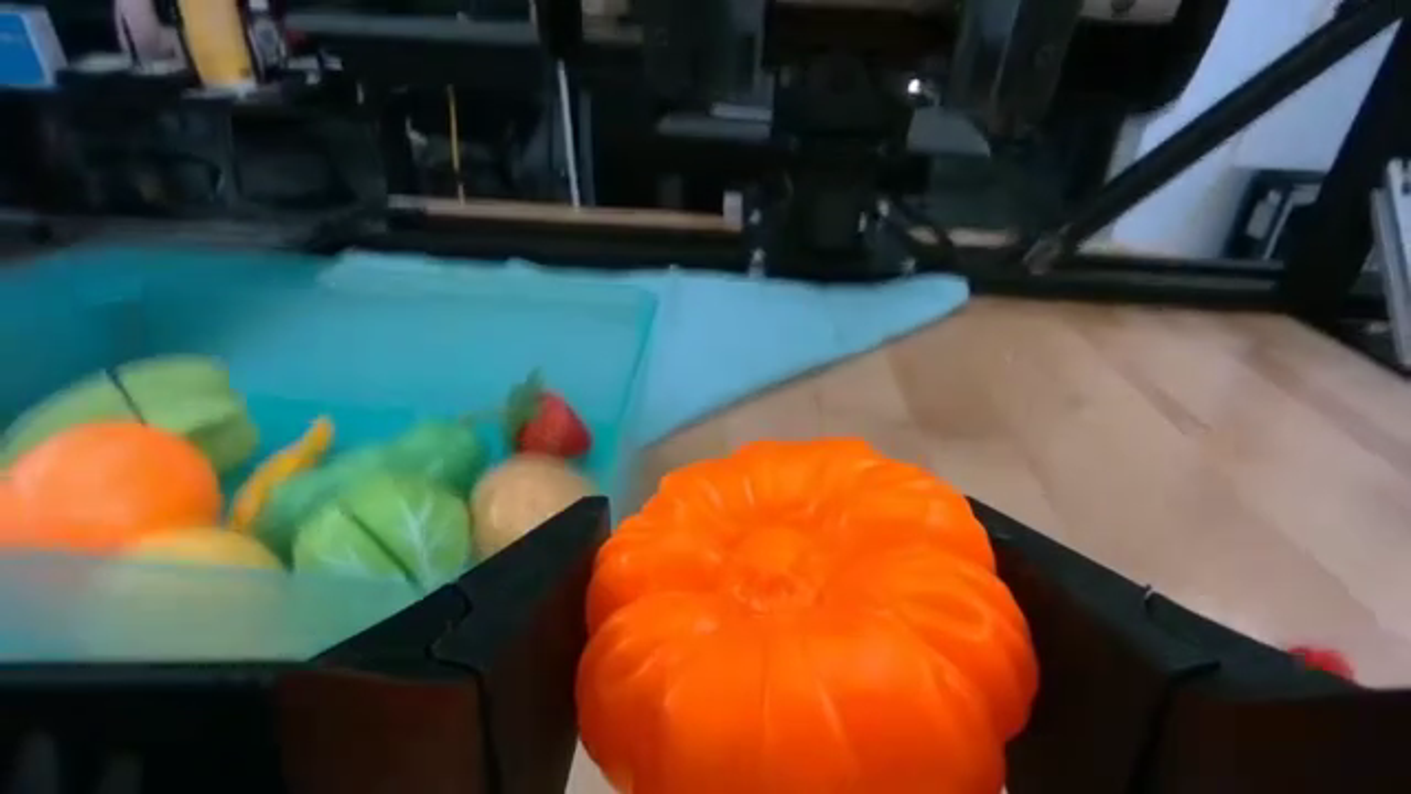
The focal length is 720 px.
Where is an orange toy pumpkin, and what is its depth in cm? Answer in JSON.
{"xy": [805, 664], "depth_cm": 6.4}
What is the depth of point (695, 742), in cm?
6.2
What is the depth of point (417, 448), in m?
0.251
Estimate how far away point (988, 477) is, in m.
0.316
